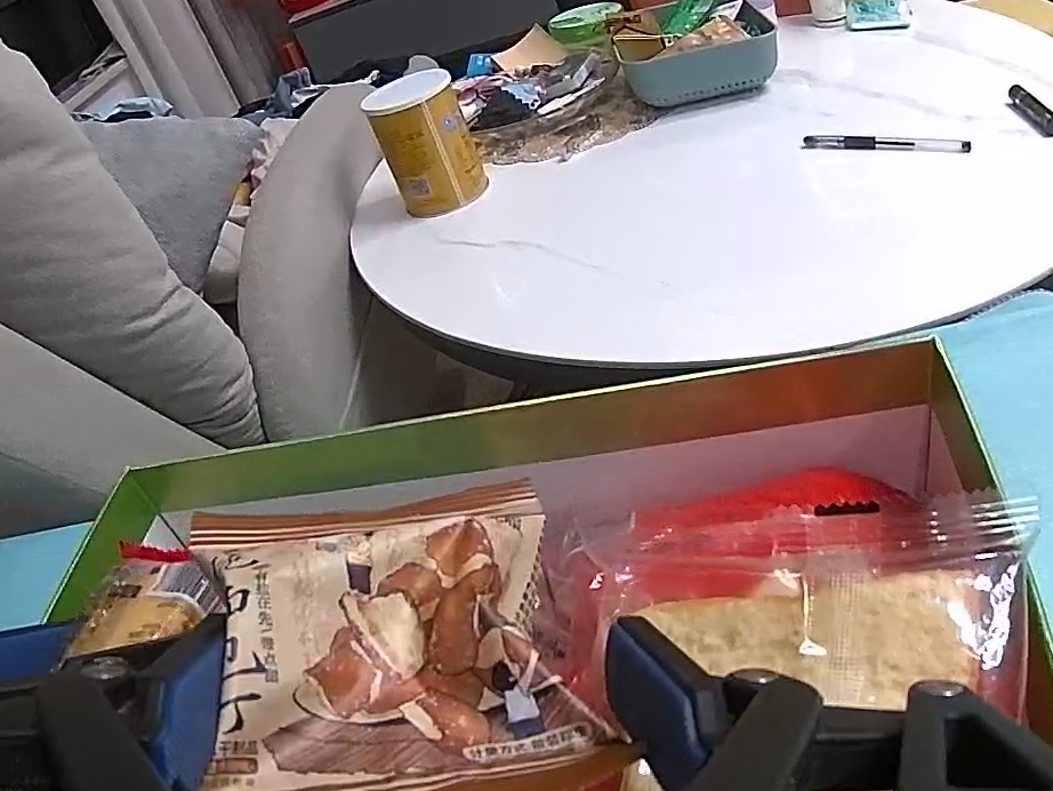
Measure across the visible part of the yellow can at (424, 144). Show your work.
Physical size ≈ 7.6 cm
Opposite edges: (386, 161), (465, 126)
Size in the image = sqrt((465 - 386)^2 + (161 - 126)^2) = 86 px
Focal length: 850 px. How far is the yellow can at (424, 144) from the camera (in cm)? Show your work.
Depth = focal length * physical size / size in the image = 850 * 7.6 / 86 = 75.1 cm
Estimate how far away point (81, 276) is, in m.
0.455
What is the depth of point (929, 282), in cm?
44.6
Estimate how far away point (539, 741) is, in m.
0.117
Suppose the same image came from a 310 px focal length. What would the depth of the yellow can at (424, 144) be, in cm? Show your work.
Depth = focal length * physical size / size in the image = 310 * 7.6 / 86 = 27.4 cm
